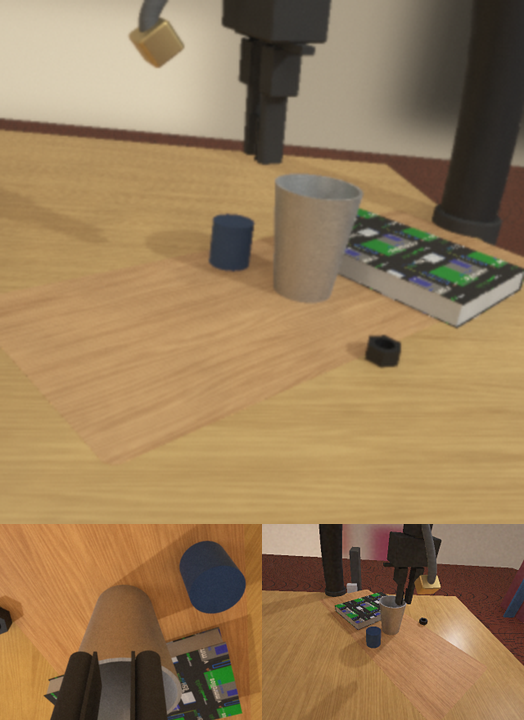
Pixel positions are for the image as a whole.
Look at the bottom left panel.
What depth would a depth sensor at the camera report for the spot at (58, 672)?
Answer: 30.5 centimetres.
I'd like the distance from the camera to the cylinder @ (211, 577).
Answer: 17.5 centimetres.
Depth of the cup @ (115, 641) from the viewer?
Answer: 15.6 centimetres.
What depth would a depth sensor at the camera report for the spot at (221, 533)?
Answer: 20.1 centimetres.
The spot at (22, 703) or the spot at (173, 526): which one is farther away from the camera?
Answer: The spot at (22, 703).
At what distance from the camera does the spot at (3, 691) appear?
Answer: 32.8 centimetres.
